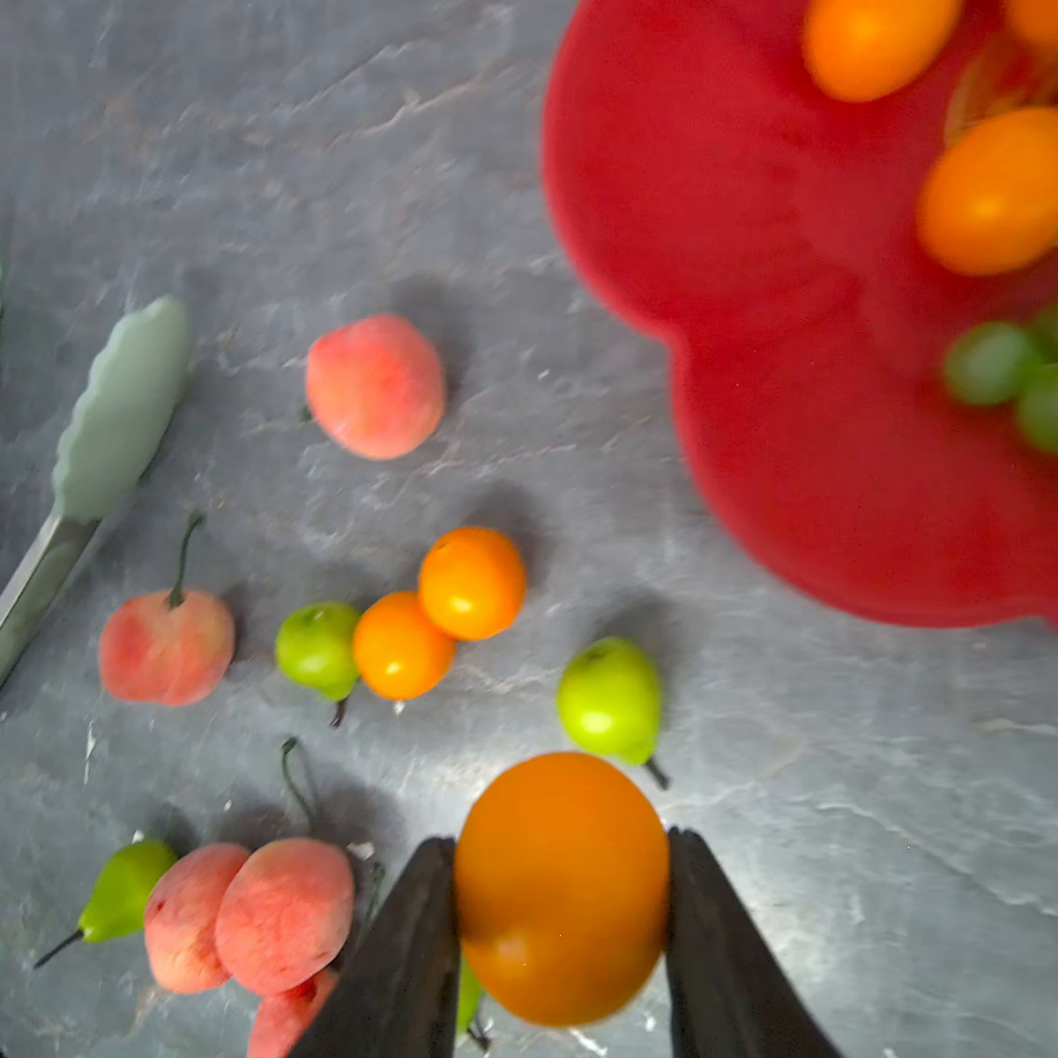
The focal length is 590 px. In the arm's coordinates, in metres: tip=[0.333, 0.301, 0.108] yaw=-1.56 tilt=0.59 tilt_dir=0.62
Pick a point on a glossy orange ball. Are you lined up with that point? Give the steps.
Glossy orange ball: at (563, 889)
Where the gripper would land: (550, 865)
Error right in the picture ~ 0.008 m
Error up in the picture ~ 0.006 m, after correcting for the viewing angle (in raw pixels, the point is below the landing spot)
Picture right, in the arm's axes = (cos(yaw), sin(yaw)) = (cos(-1.56), sin(-1.56)) = (0.011, -1.000)
Picture up, in the arm's axes = (-sin(yaw), cos(yaw)) = (1.000, 0.011)
Move = error right * picture right + error up * picture up = 0.008 * (0.011, -1.000) + 0.006 * (1.000, 0.011) = (0.006, -0.008) m
Target = tip + move = (0.333, 0.301) + (0.006, -0.008) = (0.339, 0.293) m
Length of the move = sqrt(0.006**2 + (-0.008)**2) = 0.010 m
Lined up (within 0.02 m)? 0.010 < 0.02, so yes
